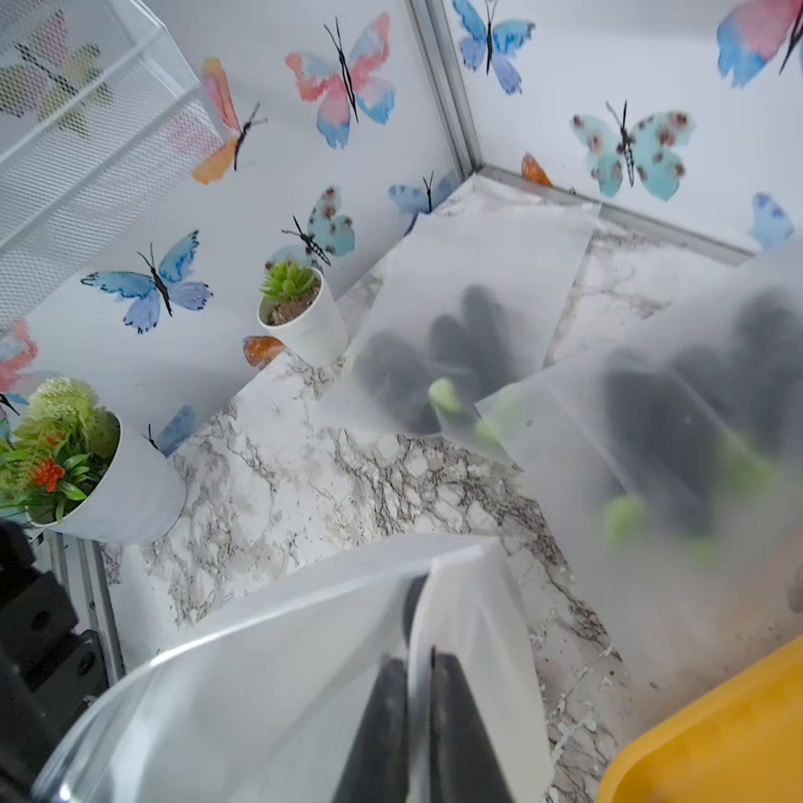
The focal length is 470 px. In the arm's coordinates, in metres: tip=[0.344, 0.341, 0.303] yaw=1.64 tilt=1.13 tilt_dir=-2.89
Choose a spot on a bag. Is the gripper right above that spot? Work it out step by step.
Bag: pixel (465, 314)
Where the gripper would land: (561, 762)
Offset right in the picture: about -0.028 m
Offset up in the picture: about 0.364 m
Picture right, in the arm's axes = (cos(yaw), sin(yaw)) = (cos(1.64), sin(1.64)) = (-0.069, 0.998)
Picture up, in the arm's axes = (-sin(yaw), cos(yaw)) = (-0.998, -0.069)
Move = offset right * picture right + offset up * picture up = -0.028 * (-0.069, 0.998) + 0.364 * (-0.998, -0.069) = (-0.361, -0.053) m
New position = tip + move = (0.344, 0.341) + (-0.361, -0.053) = (-0.017, 0.288) m
Distance to move = sqrt((-0.361)^2 + (-0.053)^2) = 0.365 m
Lined up (within 0.02 m)? 0.365 >= 0.02, so no
